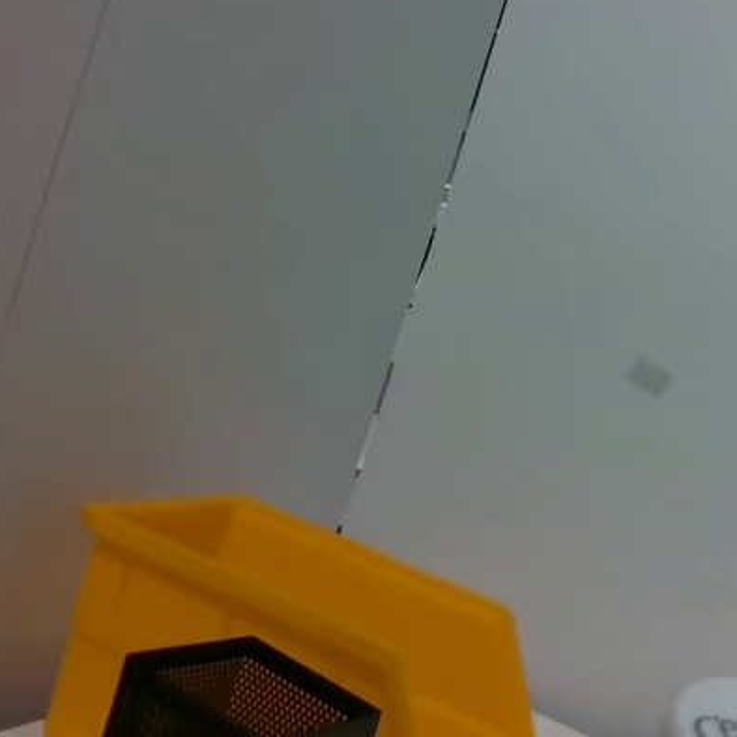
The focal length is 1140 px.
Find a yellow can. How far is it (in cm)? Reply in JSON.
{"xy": [290, 606], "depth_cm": 50.4}
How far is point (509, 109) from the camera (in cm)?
90.3
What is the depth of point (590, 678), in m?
0.85
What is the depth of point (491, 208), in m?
0.90
